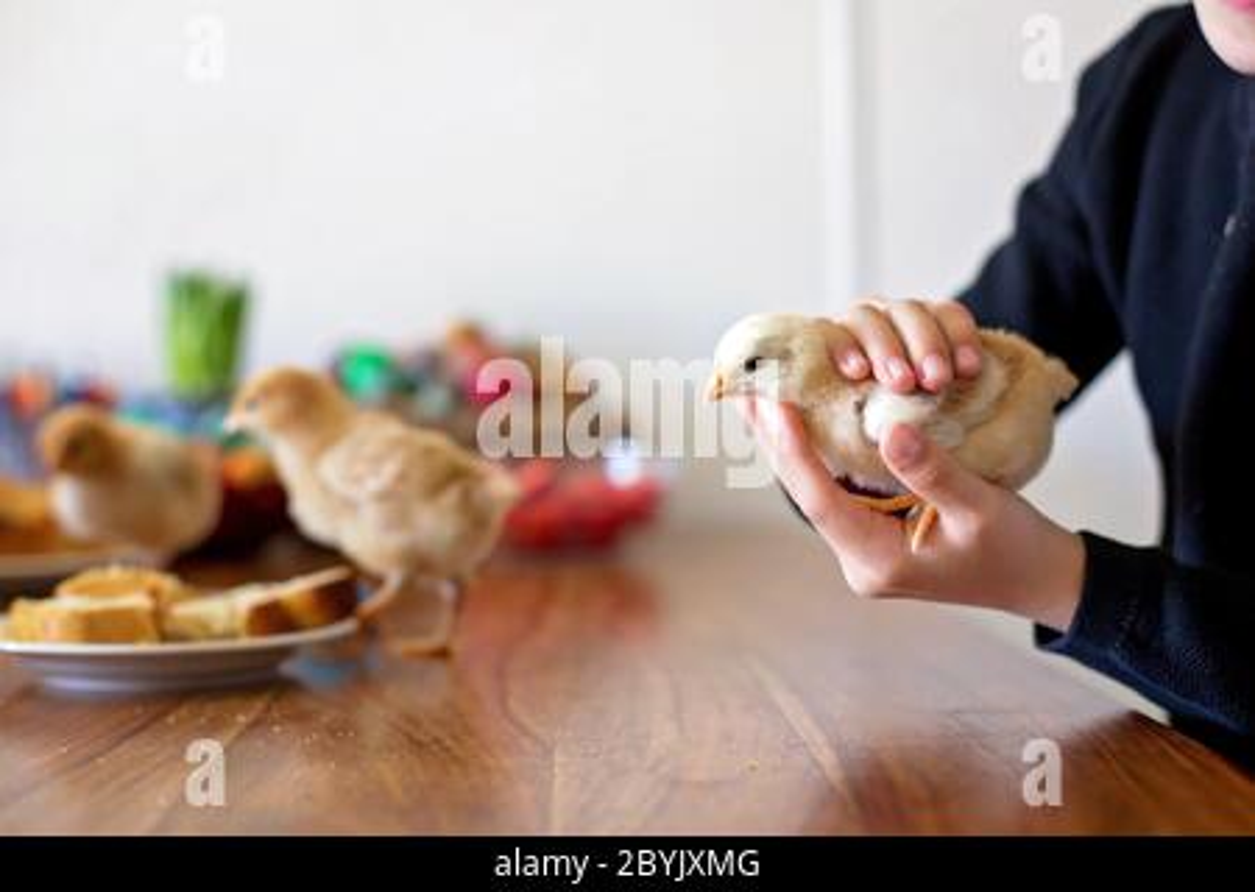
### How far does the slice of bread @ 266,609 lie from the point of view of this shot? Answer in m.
0.86 m

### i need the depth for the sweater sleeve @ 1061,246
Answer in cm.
100 cm

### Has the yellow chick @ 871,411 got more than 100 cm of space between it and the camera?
no

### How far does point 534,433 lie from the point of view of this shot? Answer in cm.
128 cm

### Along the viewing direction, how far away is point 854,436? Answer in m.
0.73 m

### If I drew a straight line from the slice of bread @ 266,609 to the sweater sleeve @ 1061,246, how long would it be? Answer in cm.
39 cm

